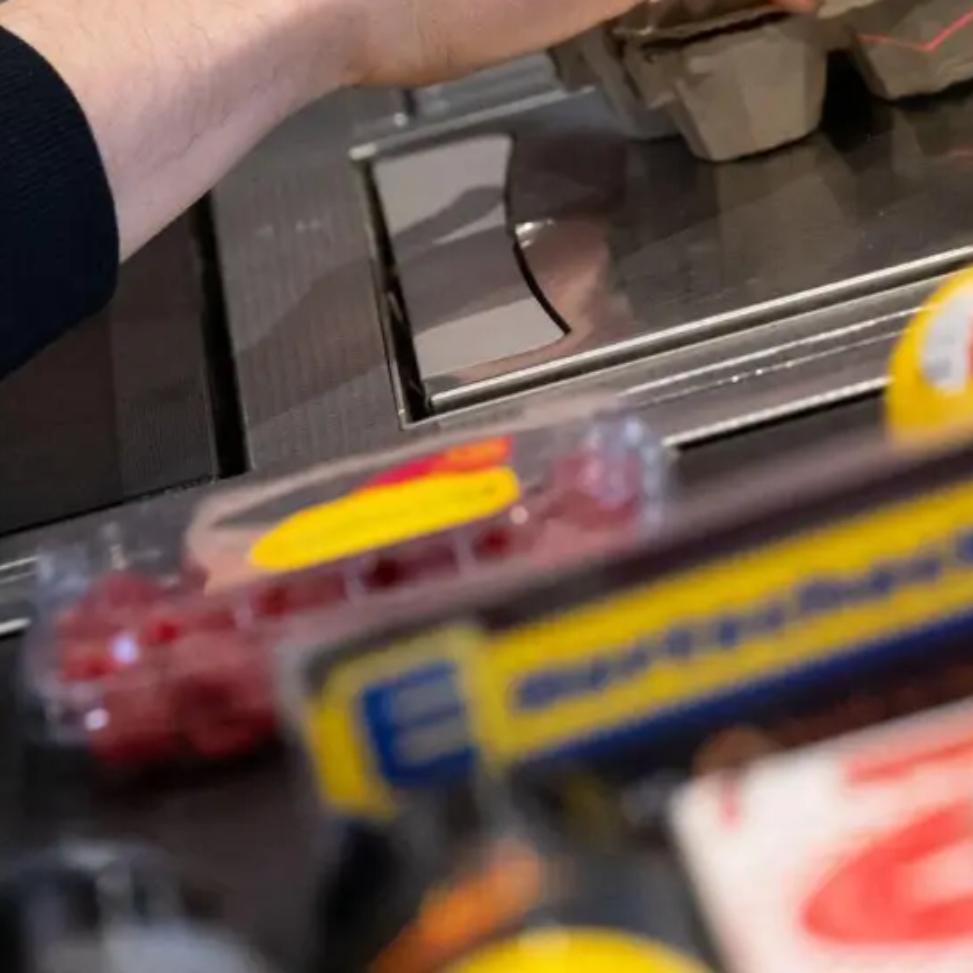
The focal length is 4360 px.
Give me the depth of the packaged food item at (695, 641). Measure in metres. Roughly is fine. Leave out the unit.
0.77
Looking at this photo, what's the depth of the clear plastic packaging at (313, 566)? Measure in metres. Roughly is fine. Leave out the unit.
0.90
